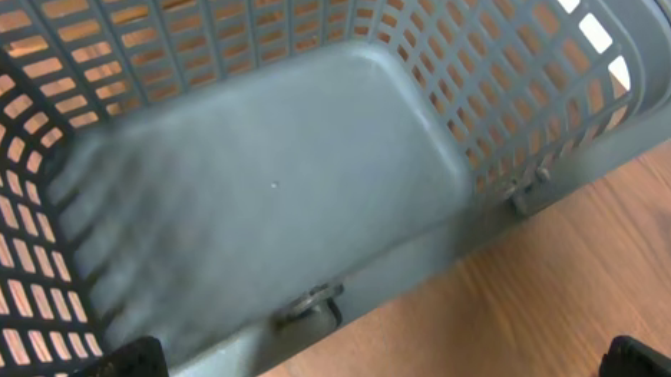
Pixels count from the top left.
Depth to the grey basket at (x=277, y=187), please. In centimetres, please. 45.5 cm
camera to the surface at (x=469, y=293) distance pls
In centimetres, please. 45.9 cm
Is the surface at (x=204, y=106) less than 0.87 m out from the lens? yep
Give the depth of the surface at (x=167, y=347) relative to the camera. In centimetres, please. 39.7 cm
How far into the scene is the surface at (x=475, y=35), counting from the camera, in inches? 15.1 in
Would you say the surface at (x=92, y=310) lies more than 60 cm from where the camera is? nope
